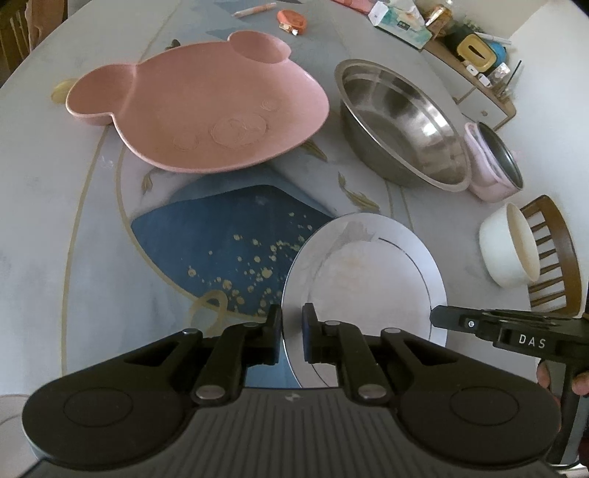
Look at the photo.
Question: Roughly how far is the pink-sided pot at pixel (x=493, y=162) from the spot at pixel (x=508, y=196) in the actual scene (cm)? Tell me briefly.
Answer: About 6.8 cm apart.

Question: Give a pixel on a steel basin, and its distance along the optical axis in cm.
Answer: (x=401, y=120), 32.0 cm

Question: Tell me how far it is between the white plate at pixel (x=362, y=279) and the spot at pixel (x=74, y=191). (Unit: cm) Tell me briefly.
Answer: Best guess: 22.4 cm.

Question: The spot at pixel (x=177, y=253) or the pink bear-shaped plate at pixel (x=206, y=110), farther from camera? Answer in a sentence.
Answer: The pink bear-shaped plate at pixel (x=206, y=110) is further away.

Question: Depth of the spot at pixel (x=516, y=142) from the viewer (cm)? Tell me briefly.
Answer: Roughly 82.8 cm.

